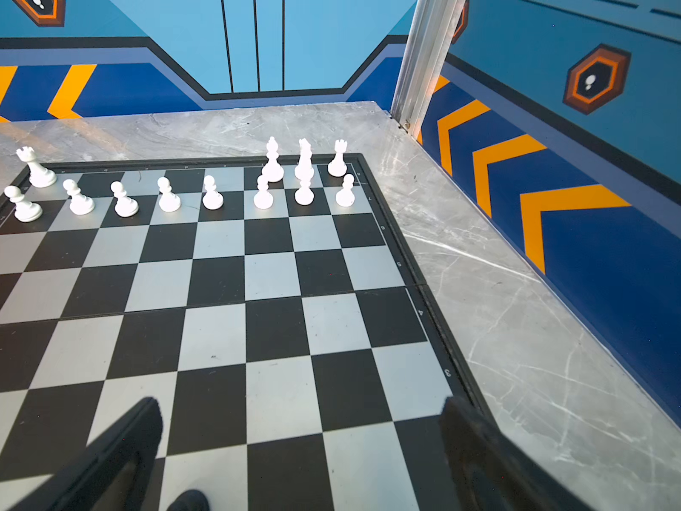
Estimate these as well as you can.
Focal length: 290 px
**Is a leftward sweep from the image centre the one that risks meeting the white pawn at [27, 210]?
A. no
B. yes**
B

**If the image were rotated by two quarter turns, would the white pawn sit on the right or left?
A. right
B. left**
A

